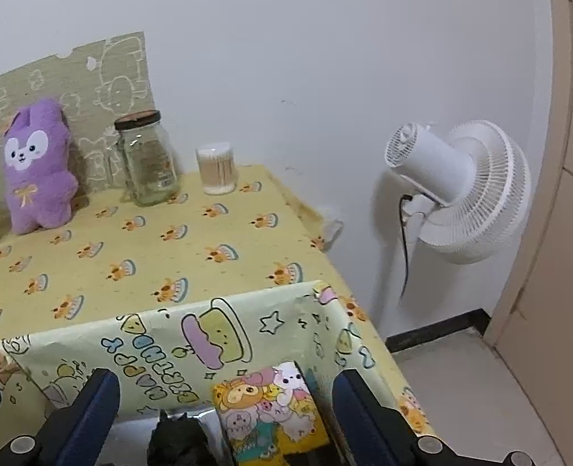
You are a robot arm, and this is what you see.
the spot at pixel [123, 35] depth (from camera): 0.470 metres
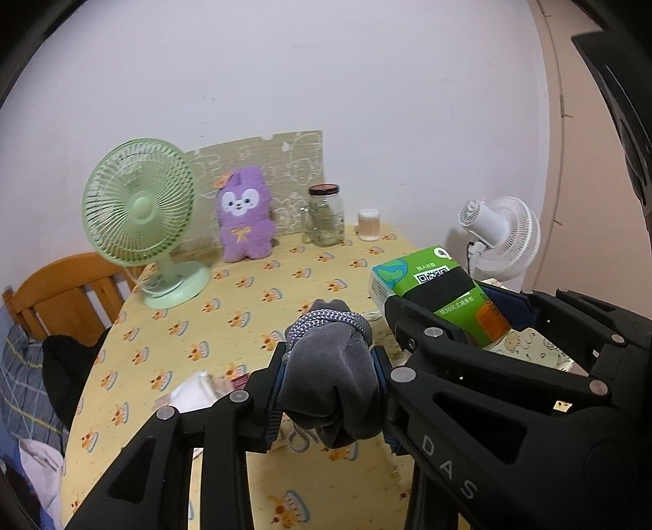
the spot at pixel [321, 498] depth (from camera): 0.167 metres
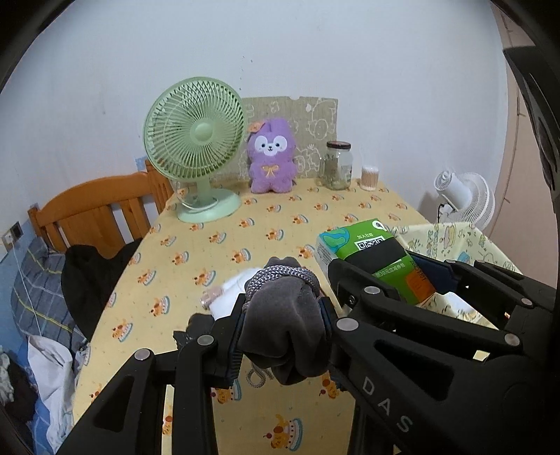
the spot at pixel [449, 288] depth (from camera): 0.097 metres
